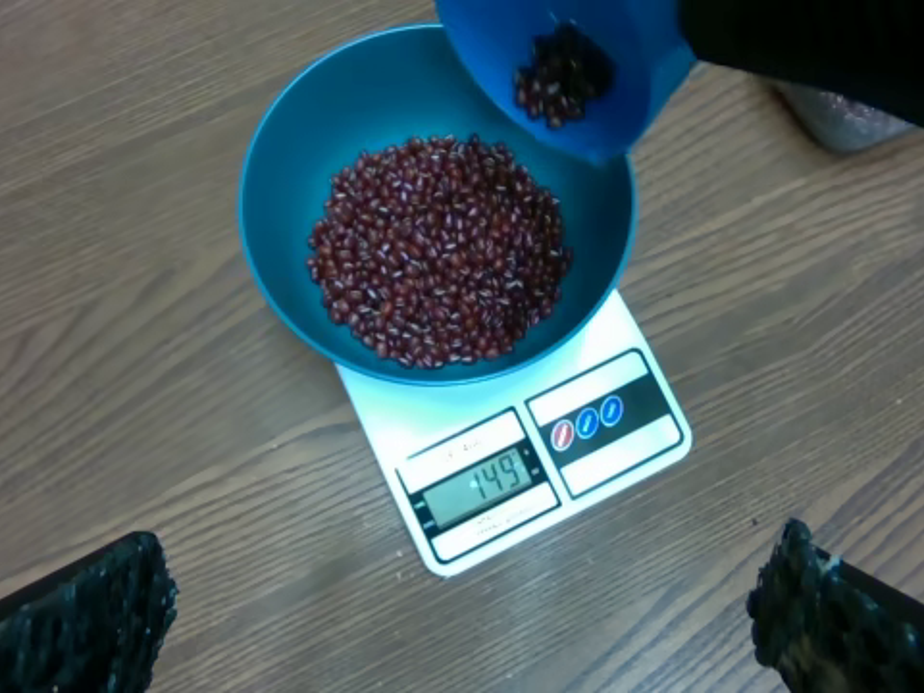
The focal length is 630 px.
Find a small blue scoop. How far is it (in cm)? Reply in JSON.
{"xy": [493, 27], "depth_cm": 20.8}
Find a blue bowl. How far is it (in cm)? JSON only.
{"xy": [385, 89], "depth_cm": 30.8}
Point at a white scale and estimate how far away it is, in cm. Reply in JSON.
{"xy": [514, 449], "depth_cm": 32.1}
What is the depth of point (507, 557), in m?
0.324
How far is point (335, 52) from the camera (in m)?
0.280
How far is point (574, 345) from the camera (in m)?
0.332
